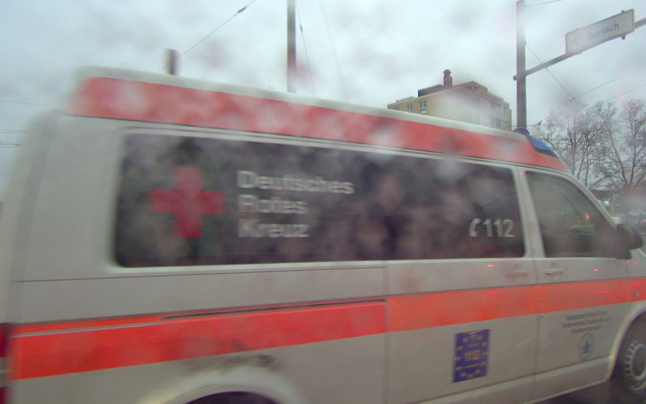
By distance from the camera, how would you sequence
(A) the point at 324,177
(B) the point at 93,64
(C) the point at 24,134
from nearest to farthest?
(C) the point at 24,134 → (B) the point at 93,64 → (A) the point at 324,177

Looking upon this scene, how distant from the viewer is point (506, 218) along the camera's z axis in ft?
8.45

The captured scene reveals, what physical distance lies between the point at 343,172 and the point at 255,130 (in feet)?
1.68

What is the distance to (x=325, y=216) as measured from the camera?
6.91ft

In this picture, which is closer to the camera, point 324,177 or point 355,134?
point 324,177

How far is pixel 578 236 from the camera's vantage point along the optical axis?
2921mm

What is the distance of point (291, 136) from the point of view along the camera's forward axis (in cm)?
200

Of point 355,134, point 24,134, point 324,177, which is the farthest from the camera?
point 355,134

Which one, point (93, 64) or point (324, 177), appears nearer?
point (93, 64)

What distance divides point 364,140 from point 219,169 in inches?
33.7

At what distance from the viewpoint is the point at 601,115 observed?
9.99 m

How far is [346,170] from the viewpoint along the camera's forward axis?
84.7 inches

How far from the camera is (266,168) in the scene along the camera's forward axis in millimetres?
1871

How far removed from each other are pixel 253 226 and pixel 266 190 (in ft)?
0.54

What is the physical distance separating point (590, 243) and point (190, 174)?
2837mm

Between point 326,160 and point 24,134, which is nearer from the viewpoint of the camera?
point 24,134

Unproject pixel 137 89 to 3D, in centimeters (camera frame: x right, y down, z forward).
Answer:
(-79, -46, 181)

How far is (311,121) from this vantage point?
2146 mm

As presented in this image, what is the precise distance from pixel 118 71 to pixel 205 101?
38 centimetres

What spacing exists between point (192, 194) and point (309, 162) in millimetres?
600

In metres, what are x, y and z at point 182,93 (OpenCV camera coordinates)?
(-0.59, -0.44, 1.77)

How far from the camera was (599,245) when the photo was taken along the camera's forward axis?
9.71ft

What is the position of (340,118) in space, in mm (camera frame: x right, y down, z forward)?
(95, -434, 2246)
